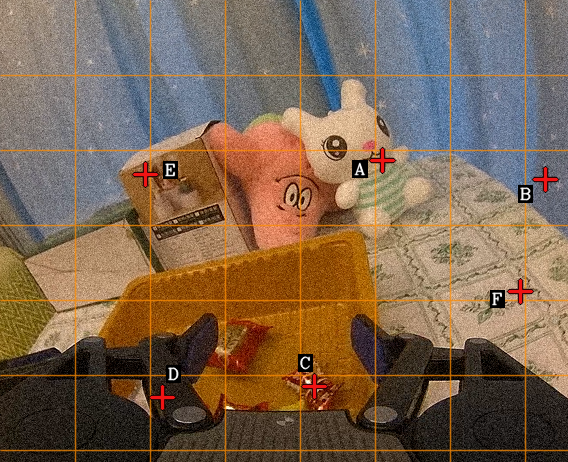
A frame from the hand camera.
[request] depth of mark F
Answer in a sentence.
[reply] I'd say 245 mm.
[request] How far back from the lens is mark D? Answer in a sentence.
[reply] Its depth is about 61 mm.
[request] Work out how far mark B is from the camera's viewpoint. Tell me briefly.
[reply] Maybe 555 mm.
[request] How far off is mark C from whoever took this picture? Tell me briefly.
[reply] Looks like 231 mm.
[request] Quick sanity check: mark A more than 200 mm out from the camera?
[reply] yep
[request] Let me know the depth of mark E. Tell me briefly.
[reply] Roughly 408 mm from the viewpoint.
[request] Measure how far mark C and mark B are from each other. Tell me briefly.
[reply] Best guess: 693 mm.
